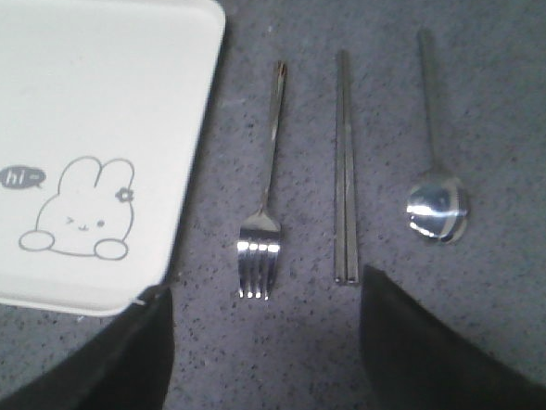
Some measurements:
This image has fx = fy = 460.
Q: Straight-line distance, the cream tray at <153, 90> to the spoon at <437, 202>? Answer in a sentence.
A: Between the cream tray at <153, 90> and the spoon at <437, 202>, the distance is 211 mm.
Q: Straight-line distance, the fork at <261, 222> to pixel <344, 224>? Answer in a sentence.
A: Between the fork at <261, 222> and pixel <344, 224>, the distance is 51 mm.
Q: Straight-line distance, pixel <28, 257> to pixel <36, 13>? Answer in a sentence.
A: Between pixel <28, 257> and pixel <36, 13>, the distance is 215 mm.
